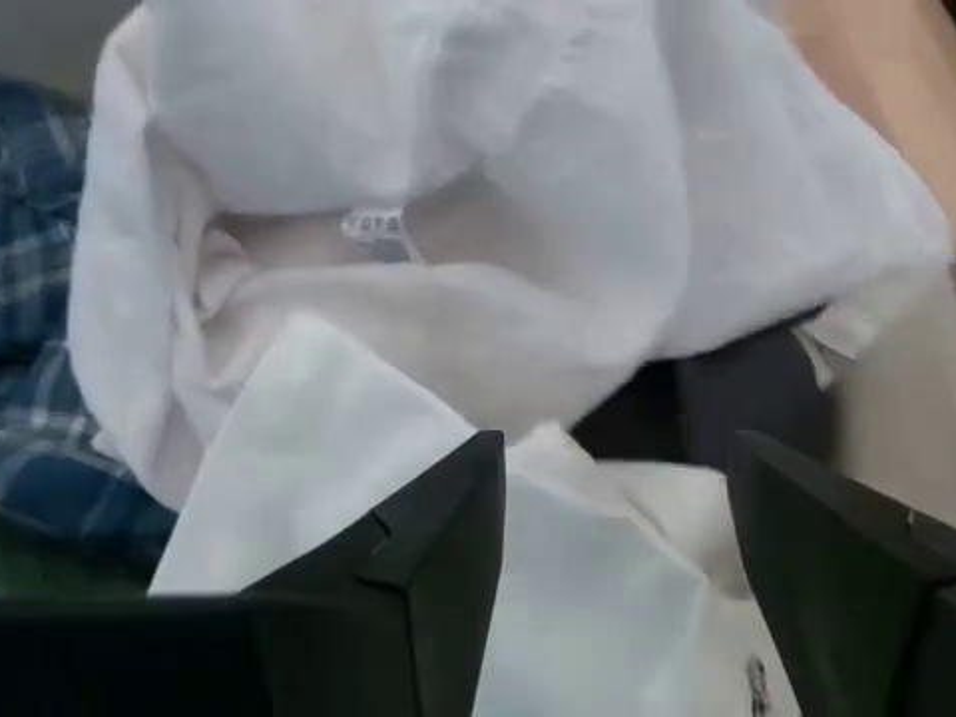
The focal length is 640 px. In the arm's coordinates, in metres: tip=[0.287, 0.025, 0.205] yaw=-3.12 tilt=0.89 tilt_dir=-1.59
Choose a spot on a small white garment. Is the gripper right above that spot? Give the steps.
Small white garment: at (628, 638)
Spot straight below the gripper: (590, 554)
Gap right in the picture ≈ 0.011 m
Gap up in the picture ≈ -0.019 m
Picture right, in the arm's axes = (cos(yaw), sin(yaw)) = (cos(-3.12), sin(-3.12)) = (-1.000, -0.022)
Picture up, in the arm's axes = (-sin(yaw), cos(yaw)) = (0.022, -1.000)
Move = gap right × picture right + gap up × picture up = 0.011 × (-1.000, -0.022) + (-0.019) × (0.022, -1.000) = (-0.011, 0.019) m
Goal = tip + move = (0.287, 0.025) + (-0.011, 0.019) = (0.276, 0.044) m
Distance to move = √((-0.011)² + 0.019²) = 0.022 m
Lined up (within 0.02 m)? 0.022 ≥ 0.02, so no
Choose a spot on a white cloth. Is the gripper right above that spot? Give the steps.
White cloth: at (654, 198)
Spot straight below the gripper: (590, 554)
Gap right in the picture ≈ 0.015 m
Gap up in the picture ≈ 0.080 m
Picture right, in the arm's axes = (cos(yaw), sin(yaw)) = (cos(-3.12), sin(-3.12)) = (-1.000, -0.022)
Picture up, in the arm's axes = (-sin(yaw), cos(yaw)) = (0.022, -1.000)
Move = gap right × picture right + gap up × picture up = 0.015 × (-1.000, -0.022) + 0.080 × (0.022, -1.000) = (-0.013, -0.080) m
Goal = tip + move = (0.287, 0.025) + (-0.013, -0.080) = (0.274, -0.055) m
Distance to move = √((-0.013)² + (-0.080)²) = 0.081 m
Lined up (within 0.02 m)? 0.081 ≥ 0.02, so no
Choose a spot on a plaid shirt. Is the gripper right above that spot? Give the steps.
Plaid shirt: at (4, 132)
Spot straight below the gripper: (590, 554)
Gap right in the picture ≈ -0.245 m
Gap up in the picture ≈ 0.180 m
Picture right, in the arm's axes = (cos(yaw), sin(yaw)) = (cos(-3.12), sin(-3.12)) = (-1.000, -0.022)
Picture up, in the arm's axes = (-sin(yaw), cos(yaw)) = (0.022, -1.000)
Move = gap right × picture right + gap up × picture up = -0.245 × (-1.000, -0.022) + 0.180 × (0.022, -1.000) = (0.249, -0.175) m
Goal = tip + move = (0.287, 0.025) + (0.249, -0.175) = (0.536, -0.150) m
Distance to move = √(0.249² + (-0.175)²) = 0.304 m
Lined up (within 0.02 m)? 0.304 ≥ 0.02, so no
